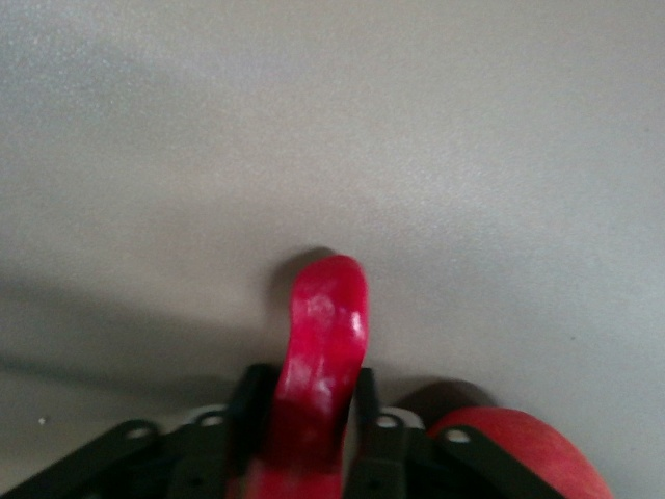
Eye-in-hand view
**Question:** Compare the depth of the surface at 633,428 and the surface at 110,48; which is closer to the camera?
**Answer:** The surface at 110,48.

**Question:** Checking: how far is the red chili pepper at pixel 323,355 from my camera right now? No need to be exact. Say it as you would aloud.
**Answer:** Thirteen centimetres.

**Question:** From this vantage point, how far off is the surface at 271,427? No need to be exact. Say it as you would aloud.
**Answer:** Thirteen centimetres.

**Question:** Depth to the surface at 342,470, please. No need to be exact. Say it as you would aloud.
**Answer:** Fourteen centimetres.

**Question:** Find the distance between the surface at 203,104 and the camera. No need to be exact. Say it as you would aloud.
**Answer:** Thirteen centimetres.

